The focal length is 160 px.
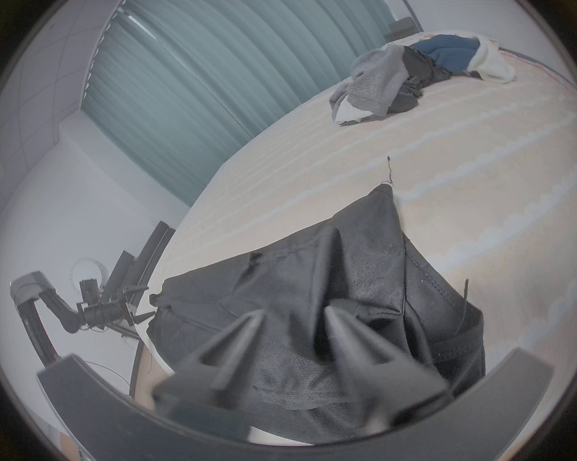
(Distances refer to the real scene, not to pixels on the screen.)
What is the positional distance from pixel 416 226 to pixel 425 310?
71 mm

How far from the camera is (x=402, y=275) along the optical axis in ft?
0.335

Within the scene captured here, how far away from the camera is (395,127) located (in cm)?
20.5

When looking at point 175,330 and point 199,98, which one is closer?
point 175,330

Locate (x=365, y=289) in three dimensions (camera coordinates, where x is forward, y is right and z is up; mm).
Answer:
(113, 60, -46)

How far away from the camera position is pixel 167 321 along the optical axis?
285mm

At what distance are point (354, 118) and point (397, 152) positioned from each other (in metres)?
0.157

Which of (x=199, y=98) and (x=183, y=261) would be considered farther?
(x=199, y=98)

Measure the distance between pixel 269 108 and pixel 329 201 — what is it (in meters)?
1.442

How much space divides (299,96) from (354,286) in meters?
1.510

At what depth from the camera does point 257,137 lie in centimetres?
123.7

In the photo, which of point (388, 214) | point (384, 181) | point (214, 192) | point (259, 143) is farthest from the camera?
point (259, 143)

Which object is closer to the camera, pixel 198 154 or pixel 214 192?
pixel 214 192

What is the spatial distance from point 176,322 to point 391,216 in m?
0.399

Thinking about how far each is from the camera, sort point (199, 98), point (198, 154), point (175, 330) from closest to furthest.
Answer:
1. point (175, 330)
2. point (199, 98)
3. point (198, 154)

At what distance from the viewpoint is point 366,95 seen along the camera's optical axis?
0.218 metres

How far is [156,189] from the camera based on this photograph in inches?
74.62

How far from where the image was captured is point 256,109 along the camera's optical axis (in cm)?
119.6

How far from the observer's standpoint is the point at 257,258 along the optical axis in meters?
0.218

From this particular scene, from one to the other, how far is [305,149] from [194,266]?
0.409 m

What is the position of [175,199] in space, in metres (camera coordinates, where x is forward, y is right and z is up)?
(2.129, -1.737, 0.468)

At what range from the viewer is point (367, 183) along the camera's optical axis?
0.592ft

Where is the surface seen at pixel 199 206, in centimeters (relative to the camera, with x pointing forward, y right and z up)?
(90.8, -55.1, 14.9)
